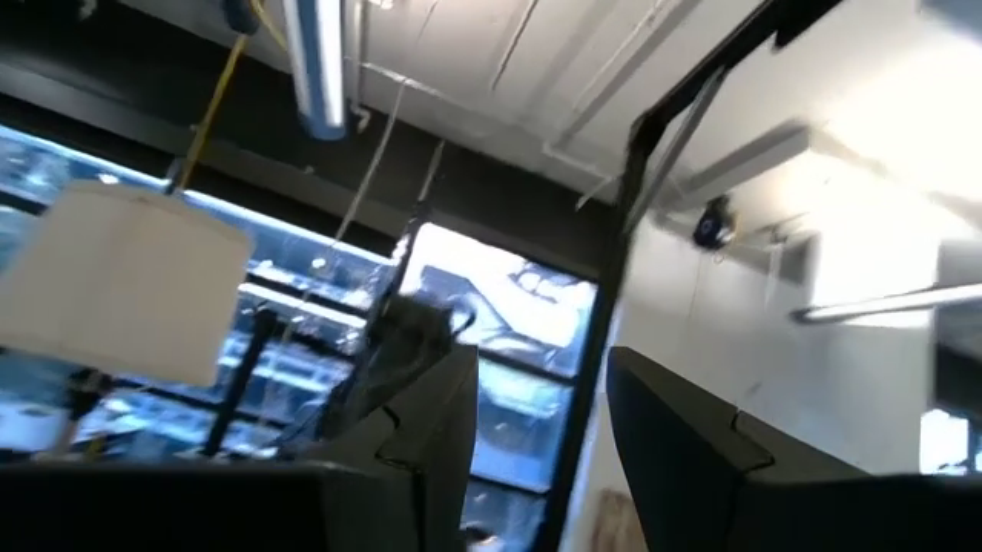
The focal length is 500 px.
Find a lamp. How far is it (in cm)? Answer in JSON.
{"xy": [322, 31], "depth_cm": 176.2}
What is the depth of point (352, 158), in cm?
356.5
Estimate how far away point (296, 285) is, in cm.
344.4
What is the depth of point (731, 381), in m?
3.39
